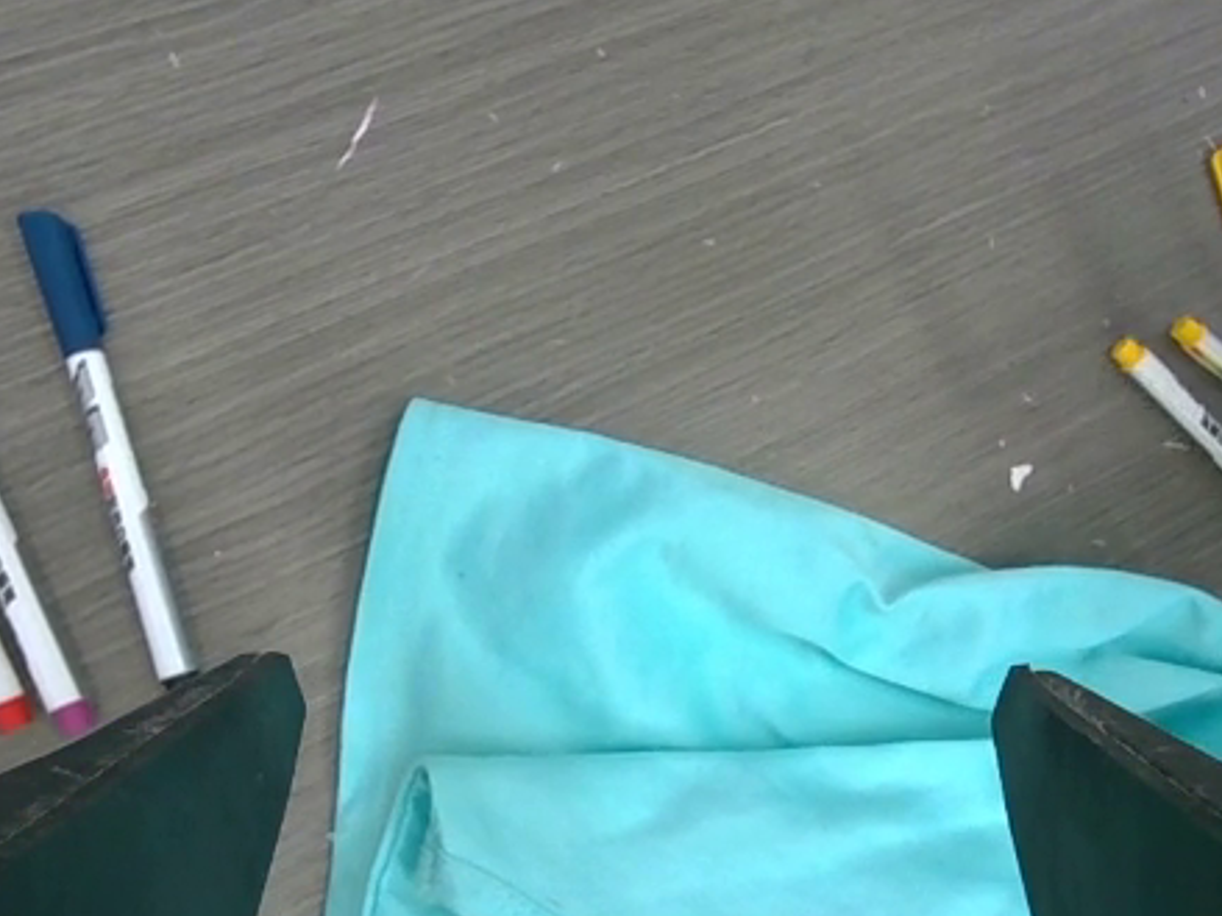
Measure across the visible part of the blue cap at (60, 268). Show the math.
Real size ≈ 4.0 cm
Opposite edges: (42, 212), (88, 349)
Apparent size = sqrt((88 - 42)^2 + (349 - 212)^2) = 145 px
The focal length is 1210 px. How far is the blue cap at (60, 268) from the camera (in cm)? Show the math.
Distance = focal length * real size / apparent size = 1210 * 4.0 / 145 = 33.4 cm
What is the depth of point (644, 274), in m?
0.382
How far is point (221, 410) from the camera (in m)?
0.345
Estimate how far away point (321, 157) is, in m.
0.360
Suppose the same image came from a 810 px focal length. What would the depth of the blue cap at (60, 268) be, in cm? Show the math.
Distance = focal length * real size / apparent size = 810 * 4.0 / 145 = 22.3 cm
